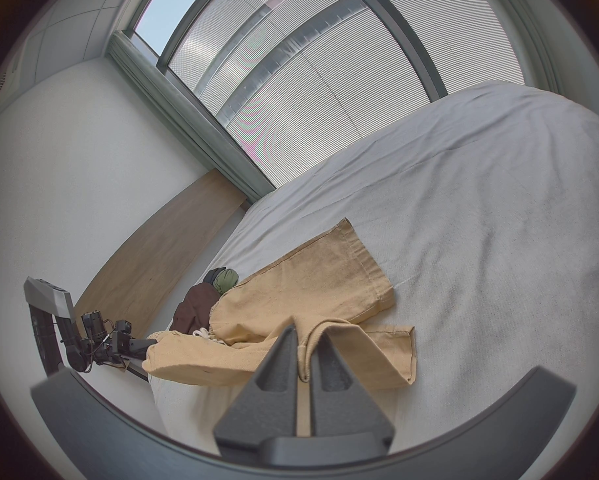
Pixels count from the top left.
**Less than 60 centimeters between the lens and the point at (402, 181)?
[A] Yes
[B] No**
[A]

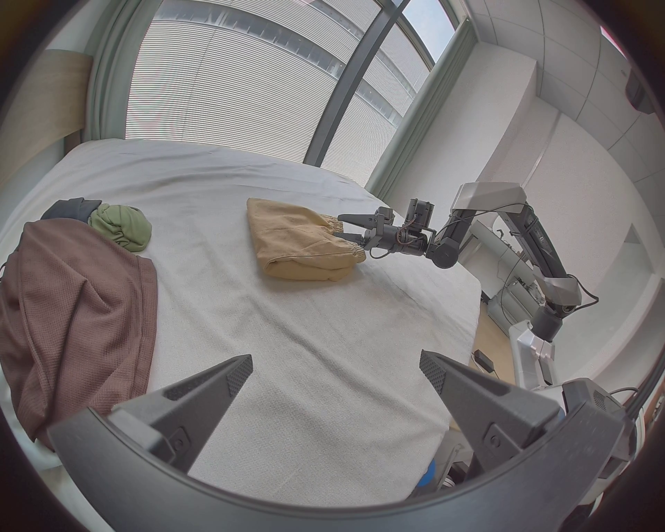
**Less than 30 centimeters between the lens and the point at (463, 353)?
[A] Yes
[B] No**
[B]

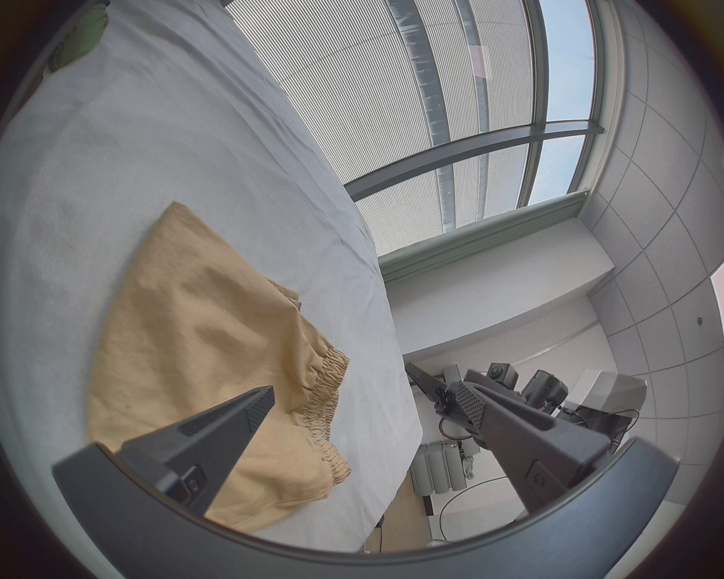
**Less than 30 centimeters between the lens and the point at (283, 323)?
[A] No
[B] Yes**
[B]

